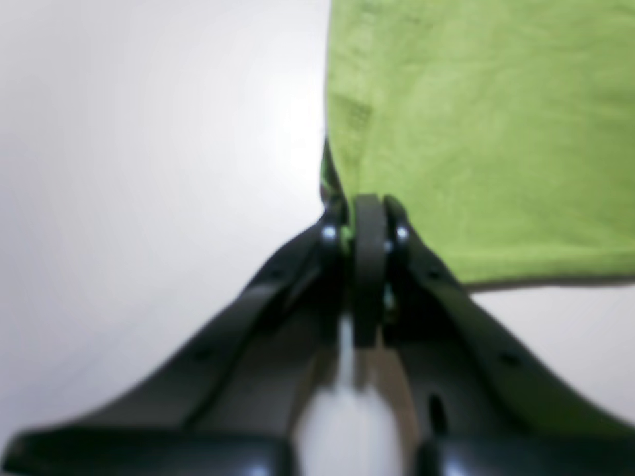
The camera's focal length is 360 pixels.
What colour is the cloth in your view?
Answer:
Light green
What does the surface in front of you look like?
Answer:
A plain, pale white surface
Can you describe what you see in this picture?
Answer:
A dark gripper is at the edge of a light green piece of fabric, with a plain whitish surface around it.
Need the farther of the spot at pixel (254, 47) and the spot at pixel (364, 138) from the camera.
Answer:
The spot at pixel (254, 47) is more distant.
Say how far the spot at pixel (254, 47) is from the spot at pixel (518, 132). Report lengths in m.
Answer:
Estimated: 0.117 m.
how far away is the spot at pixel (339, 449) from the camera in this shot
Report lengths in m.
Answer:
I'd say 0.121 m.
